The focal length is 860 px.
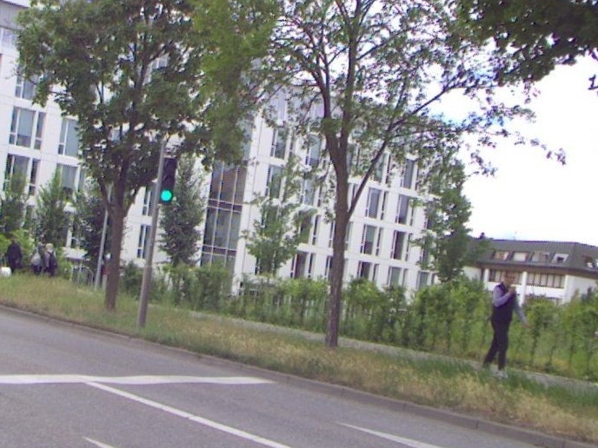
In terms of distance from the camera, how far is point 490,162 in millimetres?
15611

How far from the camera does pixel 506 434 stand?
953cm

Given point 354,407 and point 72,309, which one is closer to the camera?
point 354,407

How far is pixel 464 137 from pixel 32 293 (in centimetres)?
1310

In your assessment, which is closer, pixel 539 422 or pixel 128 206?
pixel 539 422

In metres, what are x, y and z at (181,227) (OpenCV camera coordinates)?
(-5.43, 0.12, 38.84)

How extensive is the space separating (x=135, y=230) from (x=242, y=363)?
194 feet

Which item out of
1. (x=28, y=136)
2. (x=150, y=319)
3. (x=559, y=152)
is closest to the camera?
(x=559, y=152)

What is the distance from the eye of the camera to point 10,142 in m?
63.9

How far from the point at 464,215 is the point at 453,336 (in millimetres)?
8381

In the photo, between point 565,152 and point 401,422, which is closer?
point 401,422

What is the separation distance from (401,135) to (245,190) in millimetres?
56158

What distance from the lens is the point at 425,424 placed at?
10120 mm

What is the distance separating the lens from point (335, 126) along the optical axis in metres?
12.9

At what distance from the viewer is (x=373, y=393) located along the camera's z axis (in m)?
11.2

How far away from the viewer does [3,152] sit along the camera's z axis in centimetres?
6351

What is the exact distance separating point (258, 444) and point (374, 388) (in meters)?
4.10

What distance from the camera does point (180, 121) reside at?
21.0 m

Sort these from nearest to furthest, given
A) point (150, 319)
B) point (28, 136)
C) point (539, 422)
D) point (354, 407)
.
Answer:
1. point (539, 422)
2. point (354, 407)
3. point (150, 319)
4. point (28, 136)

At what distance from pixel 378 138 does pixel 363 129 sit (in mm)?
444

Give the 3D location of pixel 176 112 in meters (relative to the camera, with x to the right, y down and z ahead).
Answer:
(-2.59, -2.23, 17.86)

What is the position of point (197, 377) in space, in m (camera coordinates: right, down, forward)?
(-1.43, 2.08, 11.90)

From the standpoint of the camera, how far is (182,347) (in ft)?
46.4
